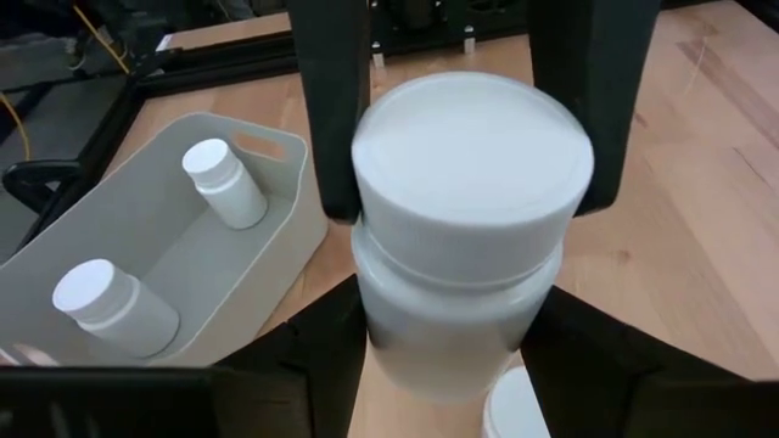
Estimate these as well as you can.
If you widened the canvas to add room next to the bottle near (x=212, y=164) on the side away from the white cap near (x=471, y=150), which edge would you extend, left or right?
left
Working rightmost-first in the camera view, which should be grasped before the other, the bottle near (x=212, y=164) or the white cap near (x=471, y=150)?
the white cap
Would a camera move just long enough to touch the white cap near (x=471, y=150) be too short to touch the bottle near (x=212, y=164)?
yes
